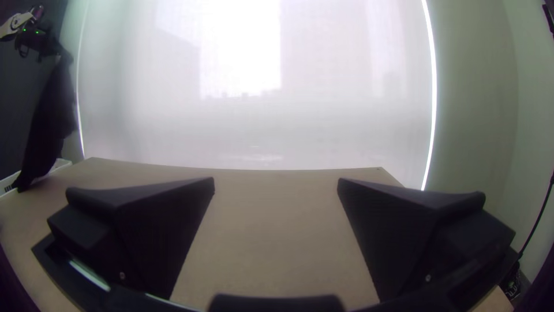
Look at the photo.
| farther from viewpoint pixel x=210, y=59 vs pixel x=328, y=199 | pixel x=210, y=59 |
| farther from viewpoint pixel x=221, y=181 vs pixel x=215, y=110 | pixel x=215, y=110 |
| farther from viewpoint pixel x=270, y=10 vs pixel x=206, y=136 | pixel x=206, y=136 |
| pixel x=278, y=161 depth estimate | 69 centimetres |
